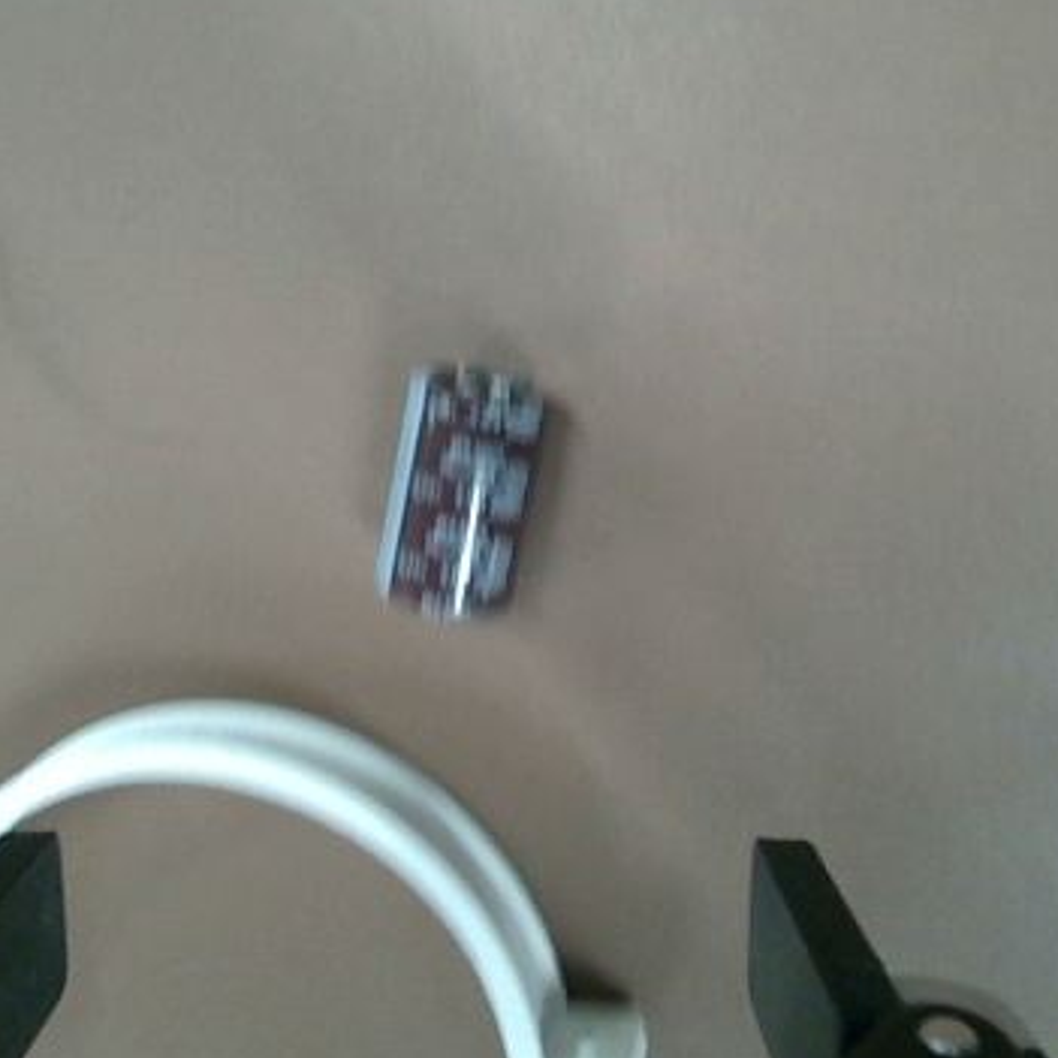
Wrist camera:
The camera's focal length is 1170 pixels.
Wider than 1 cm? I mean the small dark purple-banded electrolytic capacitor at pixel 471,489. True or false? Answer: True.
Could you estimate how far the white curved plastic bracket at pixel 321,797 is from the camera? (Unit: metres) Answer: 0.254 m.
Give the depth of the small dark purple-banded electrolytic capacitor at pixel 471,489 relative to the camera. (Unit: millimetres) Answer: 234 mm.
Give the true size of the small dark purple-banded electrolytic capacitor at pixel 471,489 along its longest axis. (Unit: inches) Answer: 2.0 in.
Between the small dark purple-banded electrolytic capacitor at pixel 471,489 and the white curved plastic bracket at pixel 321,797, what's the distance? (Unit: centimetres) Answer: 7.8 cm.
